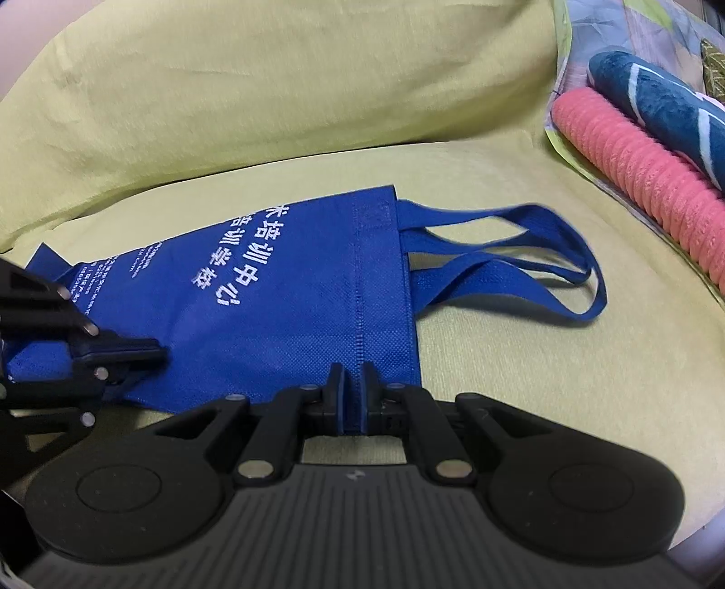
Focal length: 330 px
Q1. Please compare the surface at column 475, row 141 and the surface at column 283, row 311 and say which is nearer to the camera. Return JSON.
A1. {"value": "surface at column 283, row 311"}

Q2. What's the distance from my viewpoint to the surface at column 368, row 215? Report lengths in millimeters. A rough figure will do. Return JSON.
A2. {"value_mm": 187}

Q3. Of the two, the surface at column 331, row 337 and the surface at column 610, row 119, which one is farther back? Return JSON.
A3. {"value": "surface at column 610, row 119"}

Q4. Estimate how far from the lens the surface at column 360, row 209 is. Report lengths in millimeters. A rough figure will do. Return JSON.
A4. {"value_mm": 192}

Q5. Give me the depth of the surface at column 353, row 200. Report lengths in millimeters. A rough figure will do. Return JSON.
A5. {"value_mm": 199}

